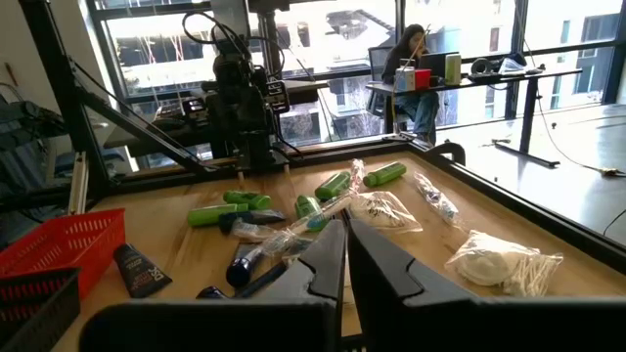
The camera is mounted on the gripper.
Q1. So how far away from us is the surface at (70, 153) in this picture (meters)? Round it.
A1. 2.63m

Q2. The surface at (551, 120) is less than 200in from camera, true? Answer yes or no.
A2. yes

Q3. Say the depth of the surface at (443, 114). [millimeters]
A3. 3767mm

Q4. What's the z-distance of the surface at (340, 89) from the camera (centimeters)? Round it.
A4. 362cm

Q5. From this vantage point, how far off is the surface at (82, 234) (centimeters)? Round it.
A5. 48cm

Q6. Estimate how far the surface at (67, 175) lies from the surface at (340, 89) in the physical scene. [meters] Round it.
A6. 2.67m

